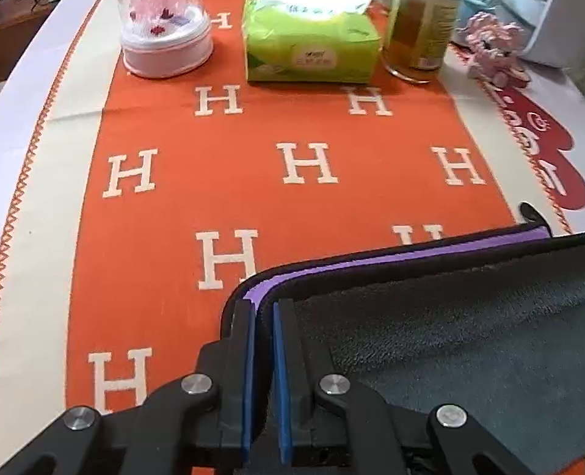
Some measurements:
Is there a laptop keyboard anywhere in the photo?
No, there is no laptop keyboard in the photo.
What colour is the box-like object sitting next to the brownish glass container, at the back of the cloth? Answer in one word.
Green
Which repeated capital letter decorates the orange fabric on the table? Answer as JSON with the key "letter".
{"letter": "H"}
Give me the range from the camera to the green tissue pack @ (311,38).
32.9 cm
